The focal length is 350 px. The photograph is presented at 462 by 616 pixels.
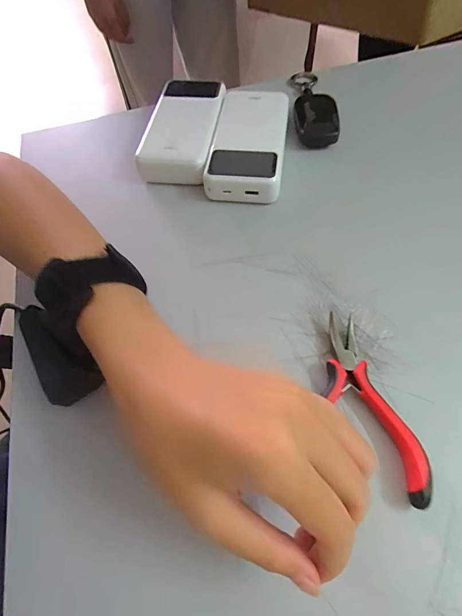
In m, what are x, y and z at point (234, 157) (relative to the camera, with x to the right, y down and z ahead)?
(0.003, -0.141, 0.326)

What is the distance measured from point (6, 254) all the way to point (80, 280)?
0.276 ft

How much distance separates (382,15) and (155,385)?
26.00 inches

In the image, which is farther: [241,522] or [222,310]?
[222,310]

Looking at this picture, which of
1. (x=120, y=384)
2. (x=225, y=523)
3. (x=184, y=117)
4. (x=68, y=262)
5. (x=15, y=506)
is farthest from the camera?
(x=184, y=117)

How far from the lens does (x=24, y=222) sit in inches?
9.53

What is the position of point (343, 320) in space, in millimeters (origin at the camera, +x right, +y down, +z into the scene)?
(83, 9, 257)

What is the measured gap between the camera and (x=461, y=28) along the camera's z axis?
479 mm

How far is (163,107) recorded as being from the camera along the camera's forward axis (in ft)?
1.191

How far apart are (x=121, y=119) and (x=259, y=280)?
27.0 centimetres

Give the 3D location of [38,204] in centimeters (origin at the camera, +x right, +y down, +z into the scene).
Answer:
(-13.4, -7.2, 24.3)

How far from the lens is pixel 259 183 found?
30.2cm

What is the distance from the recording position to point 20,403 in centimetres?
24.4

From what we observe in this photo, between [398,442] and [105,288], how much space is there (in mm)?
194

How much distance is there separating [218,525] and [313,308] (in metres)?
0.166

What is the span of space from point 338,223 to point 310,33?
1059 mm

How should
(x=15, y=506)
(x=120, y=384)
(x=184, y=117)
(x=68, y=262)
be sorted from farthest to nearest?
(x=184, y=117) → (x=15, y=506) → (x=68, y=262) → (x=120, y=384)

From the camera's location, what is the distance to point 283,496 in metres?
0.129

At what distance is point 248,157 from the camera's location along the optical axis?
32.4cm

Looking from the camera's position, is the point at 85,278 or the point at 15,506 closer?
the point at 85,278

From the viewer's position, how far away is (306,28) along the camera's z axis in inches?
44.53

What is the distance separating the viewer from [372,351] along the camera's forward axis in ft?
0.795
